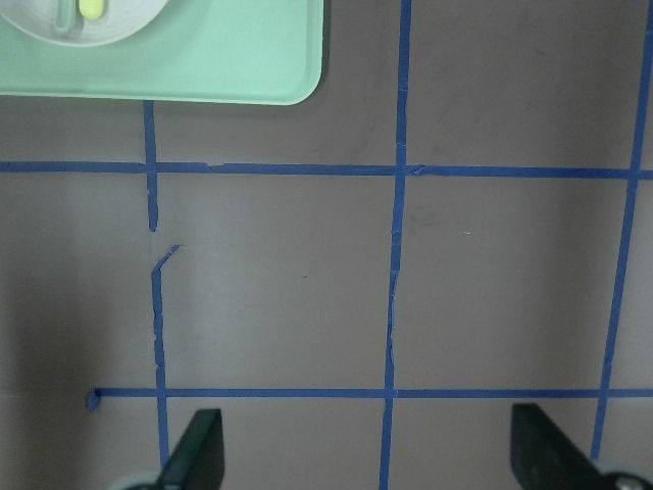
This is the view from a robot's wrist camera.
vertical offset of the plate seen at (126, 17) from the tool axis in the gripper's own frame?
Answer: 23.7 centimeters up.
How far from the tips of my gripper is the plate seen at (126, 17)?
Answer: 42.7 centimeters.
